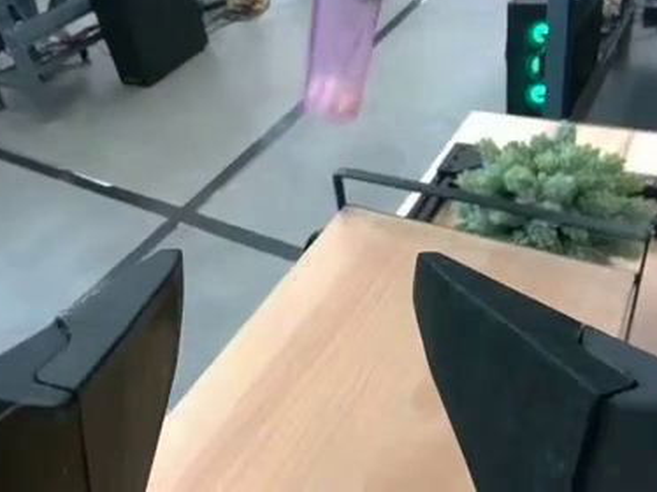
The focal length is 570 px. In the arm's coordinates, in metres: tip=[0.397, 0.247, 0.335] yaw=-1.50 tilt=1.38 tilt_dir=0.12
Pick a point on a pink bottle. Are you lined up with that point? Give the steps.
Pink bottle: at (341, 44)
Going straight down, the gripper lands: below the image
Gap right in the image ≈ 0.019 m
Gap up in the image ≈ 0.088 m
Image right, in the arm's axes = (cos(yaw), sin(yaw)) = (cos(-1.50), sin(-1.50)) = (0.071, -0.997)
Image up, in the arm's axes = (-sin(yaw), cos(yaw)) = (0.997, 0.071)
Move = gap right × image right + gap up × image up = 0.019 × (0.071, -0.997) + 0.088 × (0.997, 0.071) = (0.089, -0.013) m
New position = tip + move = (0.397, 0.247) + (0.089, -0.013) = (0.486, 0.234) m
Length of the move = √(0.089² + (-0.013)²) = 0.090 m
Lined up (within 0.02 m)? 0.090 ≥ 0.02, so no
